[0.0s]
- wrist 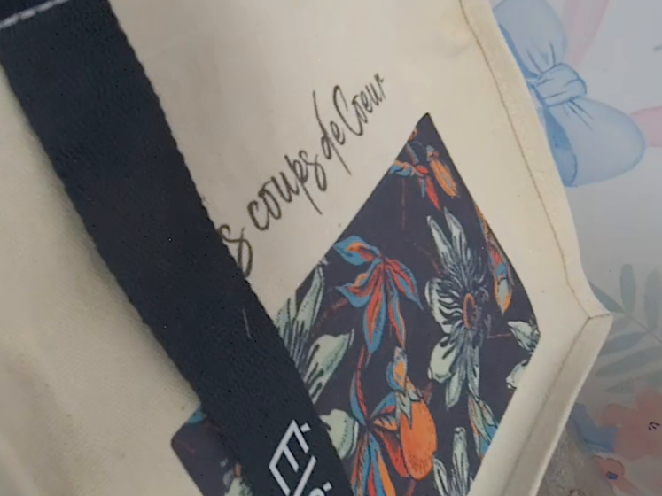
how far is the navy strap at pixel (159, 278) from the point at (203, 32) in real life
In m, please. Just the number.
0.069
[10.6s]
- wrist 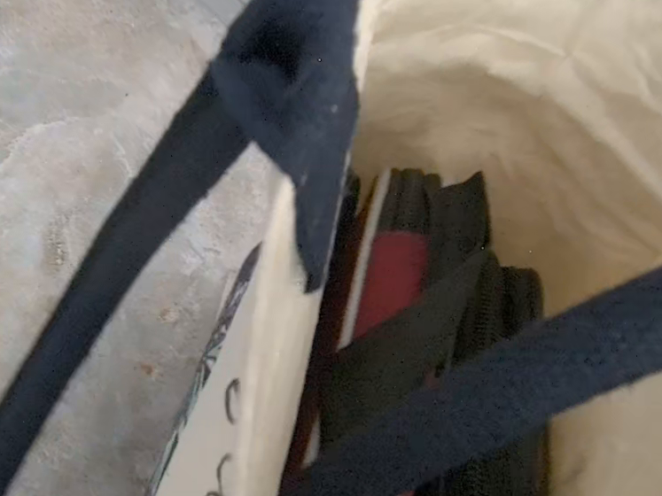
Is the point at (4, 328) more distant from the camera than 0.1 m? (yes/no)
Yes.
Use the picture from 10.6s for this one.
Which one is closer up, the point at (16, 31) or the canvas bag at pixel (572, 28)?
canvas bag at pixel (572, 28)
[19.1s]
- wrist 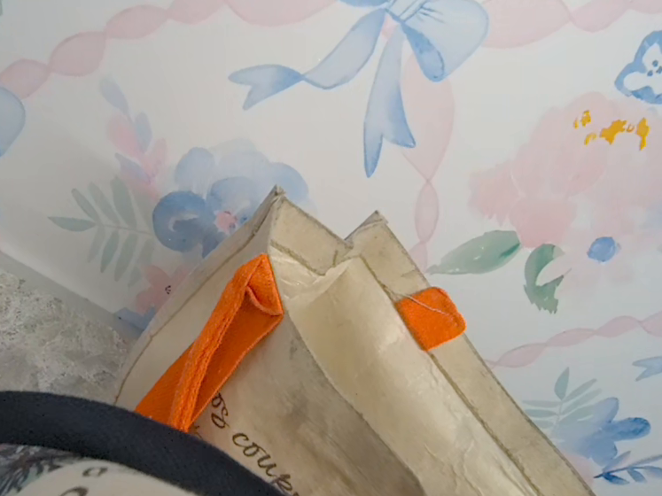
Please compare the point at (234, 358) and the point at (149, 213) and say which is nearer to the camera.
point at (234, 358)
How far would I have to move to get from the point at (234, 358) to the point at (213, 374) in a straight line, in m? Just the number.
0.017
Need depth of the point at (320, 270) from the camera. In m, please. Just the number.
0.395
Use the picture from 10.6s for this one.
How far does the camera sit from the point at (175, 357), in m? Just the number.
0.291
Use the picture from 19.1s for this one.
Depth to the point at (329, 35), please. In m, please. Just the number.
0.495
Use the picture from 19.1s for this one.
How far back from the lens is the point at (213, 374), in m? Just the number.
0.311
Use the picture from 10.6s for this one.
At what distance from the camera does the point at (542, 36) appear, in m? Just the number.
0.175
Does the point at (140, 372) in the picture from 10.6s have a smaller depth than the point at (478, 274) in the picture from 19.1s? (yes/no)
Yes.
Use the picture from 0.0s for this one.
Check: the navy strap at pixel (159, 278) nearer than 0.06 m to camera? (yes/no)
No.
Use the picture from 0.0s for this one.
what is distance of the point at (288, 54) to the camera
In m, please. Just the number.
0.194
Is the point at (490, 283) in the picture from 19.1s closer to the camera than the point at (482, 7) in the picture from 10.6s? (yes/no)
No.
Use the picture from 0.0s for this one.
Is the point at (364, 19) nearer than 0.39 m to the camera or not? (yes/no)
Yes.
